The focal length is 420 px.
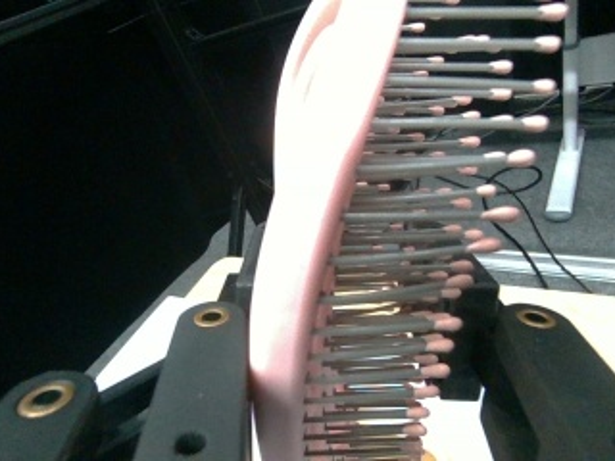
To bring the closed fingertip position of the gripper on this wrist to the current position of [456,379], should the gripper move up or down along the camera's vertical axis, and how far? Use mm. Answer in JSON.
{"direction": "down", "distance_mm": 22}

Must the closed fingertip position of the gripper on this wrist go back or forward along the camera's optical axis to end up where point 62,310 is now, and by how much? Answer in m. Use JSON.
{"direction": "forward", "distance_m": 0.967}

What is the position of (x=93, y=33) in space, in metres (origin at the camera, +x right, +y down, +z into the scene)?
(-0.550, -0.506, 1.063)

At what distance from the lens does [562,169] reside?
1.333m

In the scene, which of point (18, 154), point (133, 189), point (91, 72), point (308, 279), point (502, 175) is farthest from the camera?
point (502, 175)

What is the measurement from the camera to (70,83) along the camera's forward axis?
1.030 meters

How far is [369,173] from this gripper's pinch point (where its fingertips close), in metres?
0.045

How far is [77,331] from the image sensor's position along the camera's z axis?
1.120m

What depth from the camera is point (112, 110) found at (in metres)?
1.134

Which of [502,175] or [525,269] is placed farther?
[502,175]

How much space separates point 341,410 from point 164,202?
133.6 cm

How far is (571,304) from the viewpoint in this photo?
1.155 ft

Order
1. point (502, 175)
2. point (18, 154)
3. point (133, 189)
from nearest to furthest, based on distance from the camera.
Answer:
point (18, 154)
point (133, 189)
point (502, 175)

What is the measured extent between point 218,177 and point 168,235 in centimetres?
29.1

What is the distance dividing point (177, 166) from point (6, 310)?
2.031 ft

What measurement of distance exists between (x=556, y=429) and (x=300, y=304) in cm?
3.6

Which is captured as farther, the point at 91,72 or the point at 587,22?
the point at 587,22

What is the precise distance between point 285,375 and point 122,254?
4.171 ft

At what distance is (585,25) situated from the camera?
4.063 ft

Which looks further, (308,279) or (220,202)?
(220,202)

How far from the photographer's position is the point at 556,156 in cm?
146.4

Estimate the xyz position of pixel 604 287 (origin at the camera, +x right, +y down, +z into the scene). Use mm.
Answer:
(728, 139, 1018)

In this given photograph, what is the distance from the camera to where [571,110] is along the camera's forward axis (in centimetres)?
134.6

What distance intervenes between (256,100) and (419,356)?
4.726 feet

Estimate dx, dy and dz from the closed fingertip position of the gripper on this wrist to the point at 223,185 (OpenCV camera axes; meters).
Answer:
(-0.317, -0.173, 1.432)

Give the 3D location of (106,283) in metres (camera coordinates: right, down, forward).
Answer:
(-0.570, 0.150, 1.181)

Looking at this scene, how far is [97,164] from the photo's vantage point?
3.668 feet
